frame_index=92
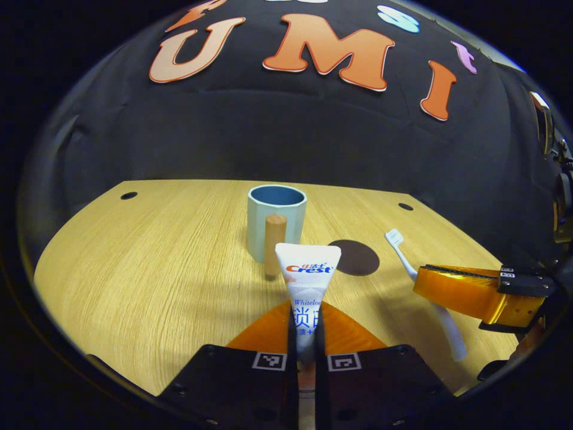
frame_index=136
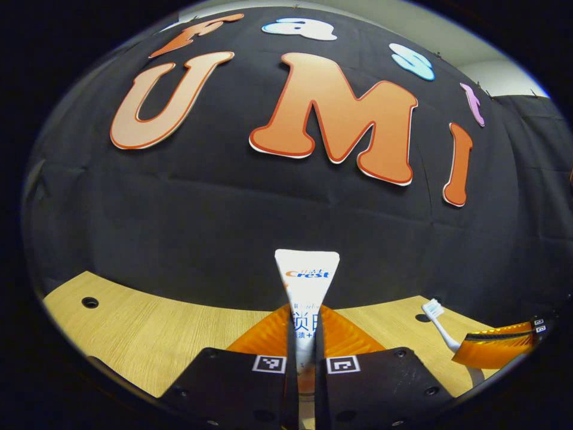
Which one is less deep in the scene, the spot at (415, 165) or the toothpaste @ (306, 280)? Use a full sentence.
In this photo, of the spot at (415, 165) and the toothpaste @ (306, 280), the one closer to the camera is the toothpaste @ (306, 280).

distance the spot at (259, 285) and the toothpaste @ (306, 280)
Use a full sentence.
Measured in 3D, the distance from the spot at (259, 285) to the toothpaste @ (306, 280) is 12 inches.

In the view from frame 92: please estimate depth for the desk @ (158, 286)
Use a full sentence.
The estimated depth of the desk @ (158, 286) from the camera is 8 inches.

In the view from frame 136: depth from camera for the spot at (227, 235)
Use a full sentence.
The spot at (227, 235) lies at roughly 14 inches from the camera.

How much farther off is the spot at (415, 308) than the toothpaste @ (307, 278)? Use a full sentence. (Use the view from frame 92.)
The camera's distance to the spot at (415, 308) is greater than its distance to the toothpaste @ (307, 278) by 3 inches.

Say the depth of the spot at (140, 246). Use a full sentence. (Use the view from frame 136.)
Along the camera's viewing axis, the spot at (140, 246) is 13 inches out.

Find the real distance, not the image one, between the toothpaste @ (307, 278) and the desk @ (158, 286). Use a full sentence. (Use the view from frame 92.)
In the real scene, the toothpaste @ (307, 278) and the desk @ (158, 286) are separated by 9 inches, point to point.

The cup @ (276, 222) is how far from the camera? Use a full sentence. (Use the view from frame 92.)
The camera is separated from the cup @ (276, 222) by 8 inches.

